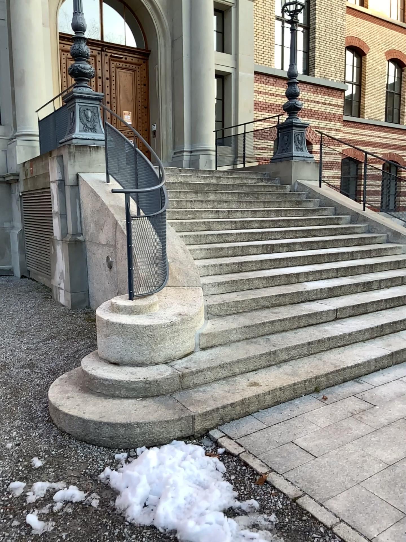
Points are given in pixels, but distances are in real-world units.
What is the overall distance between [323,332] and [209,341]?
1.19 meters

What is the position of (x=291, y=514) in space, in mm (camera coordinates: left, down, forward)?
(-453, 1259, 2262)

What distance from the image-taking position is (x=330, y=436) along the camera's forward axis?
2.95 metres

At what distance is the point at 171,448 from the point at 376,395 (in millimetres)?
1737

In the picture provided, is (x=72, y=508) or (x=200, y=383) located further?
(x=200, y=383)

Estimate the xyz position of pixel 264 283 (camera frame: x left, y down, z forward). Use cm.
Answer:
(-68, 20, 489)

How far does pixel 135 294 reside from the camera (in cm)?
391

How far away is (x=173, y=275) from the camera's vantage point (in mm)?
4375

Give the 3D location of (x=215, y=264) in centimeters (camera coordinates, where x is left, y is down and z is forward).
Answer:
(-15, 0, 497)

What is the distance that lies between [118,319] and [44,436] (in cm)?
93

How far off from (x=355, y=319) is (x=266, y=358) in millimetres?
1334

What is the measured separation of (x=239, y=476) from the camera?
101 inches

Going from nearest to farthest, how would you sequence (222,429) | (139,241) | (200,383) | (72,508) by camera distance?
(72,508), (222,429), (200,383), (139,241)

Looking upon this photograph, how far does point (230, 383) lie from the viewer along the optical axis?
3.40 metres

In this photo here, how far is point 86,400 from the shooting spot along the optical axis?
313 centimetres

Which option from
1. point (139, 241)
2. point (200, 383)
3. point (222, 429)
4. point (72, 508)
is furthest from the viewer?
point (139, 241)

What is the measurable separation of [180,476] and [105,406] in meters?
0.81

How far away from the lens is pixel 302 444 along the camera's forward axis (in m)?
2.85

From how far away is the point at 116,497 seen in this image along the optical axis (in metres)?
2.37

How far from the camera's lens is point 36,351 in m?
4.46

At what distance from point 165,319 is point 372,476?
5.77 feet

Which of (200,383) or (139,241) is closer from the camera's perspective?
(200,383)

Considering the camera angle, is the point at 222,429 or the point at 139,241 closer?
the point at 222,429
